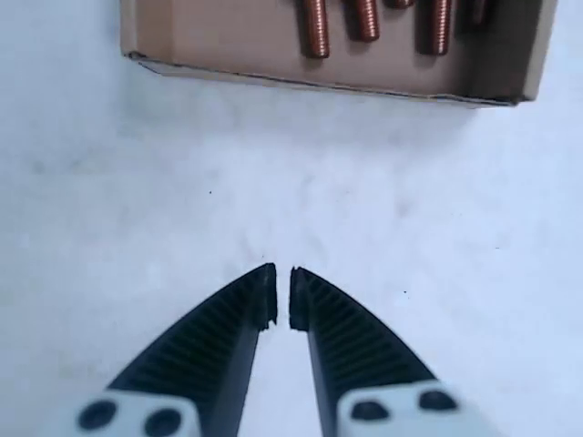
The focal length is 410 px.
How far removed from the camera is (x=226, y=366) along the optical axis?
0.090m

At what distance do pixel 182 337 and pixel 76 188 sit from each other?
140 millimetres

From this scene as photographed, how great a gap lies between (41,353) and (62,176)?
95mm

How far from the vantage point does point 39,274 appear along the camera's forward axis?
20.9 centimetres

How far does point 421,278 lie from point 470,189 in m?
0.050

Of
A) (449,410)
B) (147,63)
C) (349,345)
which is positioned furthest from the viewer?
(147,63)

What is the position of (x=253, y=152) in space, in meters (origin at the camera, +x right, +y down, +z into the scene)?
(-0.023, -0.032, 0.199)

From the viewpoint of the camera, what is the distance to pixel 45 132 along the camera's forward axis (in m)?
0.198

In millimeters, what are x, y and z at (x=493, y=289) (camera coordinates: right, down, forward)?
(98, 36, 209)

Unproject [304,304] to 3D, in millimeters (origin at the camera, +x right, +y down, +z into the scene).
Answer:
(1, 25, 120)

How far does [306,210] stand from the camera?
0.203m

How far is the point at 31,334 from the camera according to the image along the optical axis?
0.702ft

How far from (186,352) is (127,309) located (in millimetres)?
136

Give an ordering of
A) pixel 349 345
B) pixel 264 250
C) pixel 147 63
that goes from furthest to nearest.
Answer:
pixel 264 250 → pixel 147 63 → pixel 349 345

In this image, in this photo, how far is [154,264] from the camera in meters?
0.208

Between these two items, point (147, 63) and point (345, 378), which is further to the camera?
point (147, 63)

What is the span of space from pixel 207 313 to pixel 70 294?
5.53 inches

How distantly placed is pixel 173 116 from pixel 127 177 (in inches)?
1.49

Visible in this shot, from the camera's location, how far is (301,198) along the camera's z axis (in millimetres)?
202

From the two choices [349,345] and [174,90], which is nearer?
[349,345]

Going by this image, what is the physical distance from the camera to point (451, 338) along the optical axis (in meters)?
0.214

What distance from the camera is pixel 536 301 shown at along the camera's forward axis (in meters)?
0.211

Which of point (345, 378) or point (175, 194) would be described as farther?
point (175, 194)
